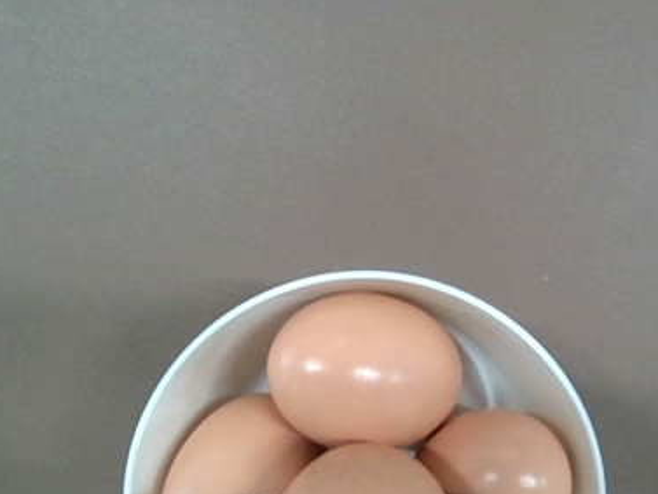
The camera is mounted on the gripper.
What's the camera's distance to the spot at (x=239, y=477)? [inches] Tell me briefly.
6.3in from the camera.
What's the z-distance of the bowl at (x=557, y=379) from the camera? [inches] Tell me briefly.
I'd estimate 6.4in.
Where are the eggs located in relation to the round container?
Inside the container
Which sits closer to the camera, the spot at (x=400, y=20) or the spot at (x=601, y=484), in this frame? Tell me briefly.
That's the spot at (x=601, y=484).
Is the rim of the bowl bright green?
No, the rim of the bowl is white rather than bright green.
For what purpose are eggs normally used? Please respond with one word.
Eating
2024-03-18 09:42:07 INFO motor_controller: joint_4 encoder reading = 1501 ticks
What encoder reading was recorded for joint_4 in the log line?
The encoder reading recorded for joint_4 was 1501 ticks.
